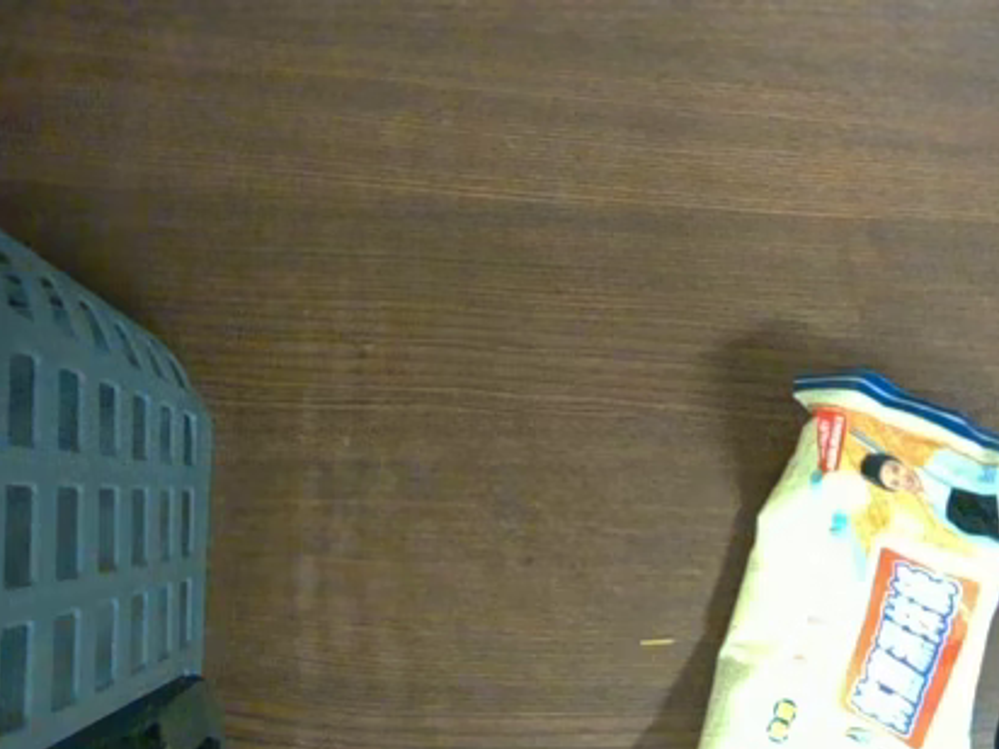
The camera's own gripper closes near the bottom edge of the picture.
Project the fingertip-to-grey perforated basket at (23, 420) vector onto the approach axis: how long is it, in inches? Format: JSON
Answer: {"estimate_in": 4.4}
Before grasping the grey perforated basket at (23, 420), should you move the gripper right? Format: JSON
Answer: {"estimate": false}
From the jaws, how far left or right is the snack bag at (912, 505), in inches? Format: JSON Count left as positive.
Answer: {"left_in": -5.0}
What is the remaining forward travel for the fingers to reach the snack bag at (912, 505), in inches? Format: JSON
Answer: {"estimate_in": 8.7}
